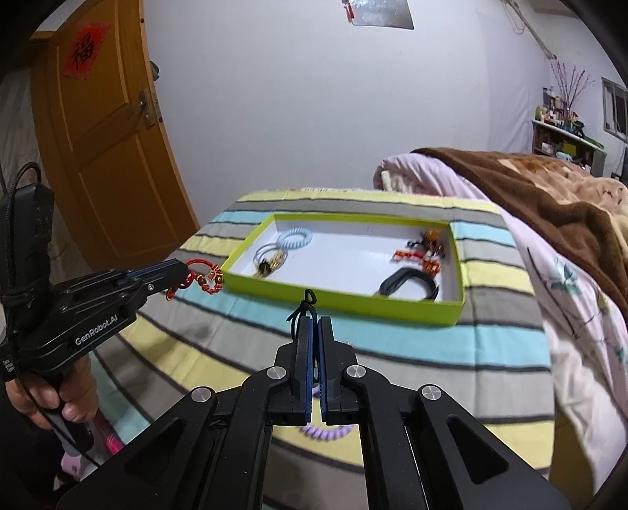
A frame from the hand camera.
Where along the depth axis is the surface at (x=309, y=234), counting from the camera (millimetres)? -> The surface at (x=309, y=234) is at a depth of 369 millimetres.
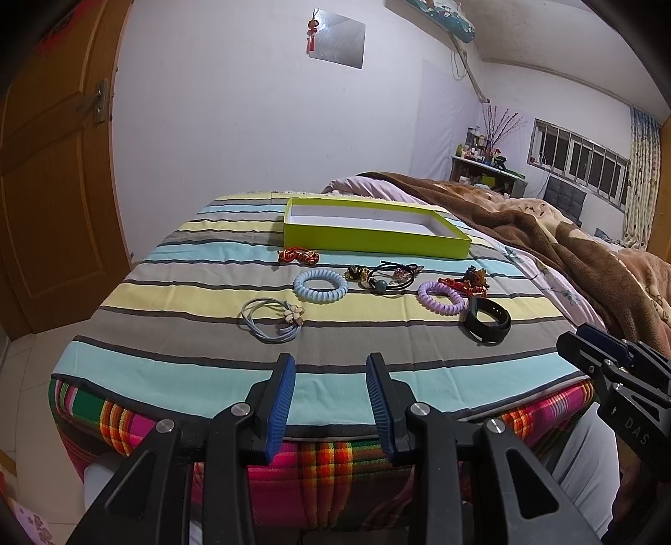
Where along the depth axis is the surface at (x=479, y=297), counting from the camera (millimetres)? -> The surface at (x=479, y=297) is at a depth of 256 millimetres.
